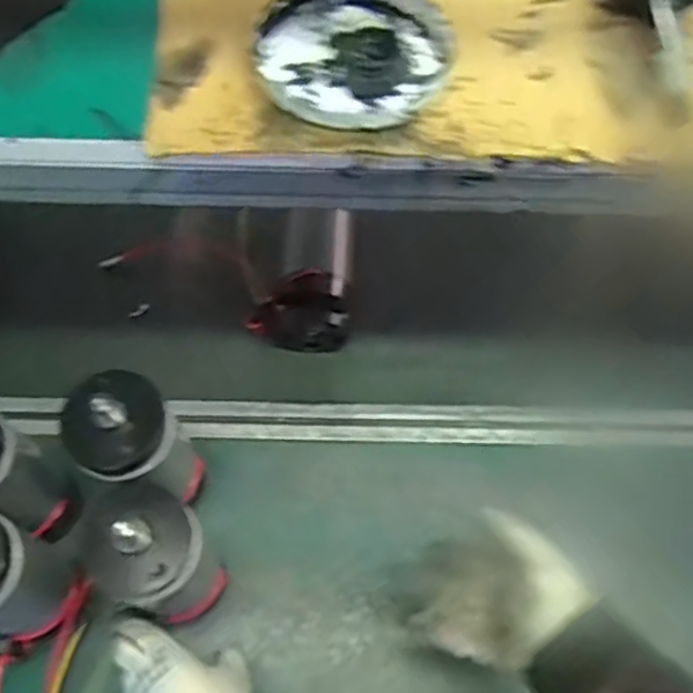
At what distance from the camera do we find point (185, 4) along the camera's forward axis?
0.47 metres

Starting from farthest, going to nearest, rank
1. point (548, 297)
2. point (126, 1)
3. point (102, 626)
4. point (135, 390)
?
1. point (548, 297)
2. point (102, 626)
3. point (135, 390)
4. point (126, 1)

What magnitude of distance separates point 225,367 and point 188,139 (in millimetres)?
456

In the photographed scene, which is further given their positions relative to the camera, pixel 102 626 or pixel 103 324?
pixel 103 324

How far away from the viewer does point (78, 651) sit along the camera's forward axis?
64.0cm

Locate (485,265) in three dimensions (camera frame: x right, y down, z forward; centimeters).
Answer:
(14.9, -8.7, 77.5)

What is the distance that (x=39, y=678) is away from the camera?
2.076ft

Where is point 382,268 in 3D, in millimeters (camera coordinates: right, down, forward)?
(40, -86, 802)

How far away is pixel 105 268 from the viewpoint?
84.6cm

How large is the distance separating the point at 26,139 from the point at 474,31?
0.958 feet

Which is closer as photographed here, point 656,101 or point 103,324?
point 656,101

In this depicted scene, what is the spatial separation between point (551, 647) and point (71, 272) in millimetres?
641

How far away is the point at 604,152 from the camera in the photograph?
0.43 m

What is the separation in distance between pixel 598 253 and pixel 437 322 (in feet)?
0.62

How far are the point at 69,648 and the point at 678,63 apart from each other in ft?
2.16

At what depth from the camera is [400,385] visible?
85.6 cm

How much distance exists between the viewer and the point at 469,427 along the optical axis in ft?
2.53

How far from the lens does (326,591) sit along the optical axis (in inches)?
27.40

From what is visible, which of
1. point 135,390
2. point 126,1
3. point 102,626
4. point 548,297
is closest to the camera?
point 126,1

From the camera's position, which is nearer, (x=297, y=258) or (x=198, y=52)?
(x=198, y=52)

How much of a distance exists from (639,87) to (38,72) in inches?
14.81

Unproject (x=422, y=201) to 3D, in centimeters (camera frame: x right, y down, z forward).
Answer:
(4.9, -9.3, 46.4)

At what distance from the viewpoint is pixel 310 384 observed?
84.9 centimetres
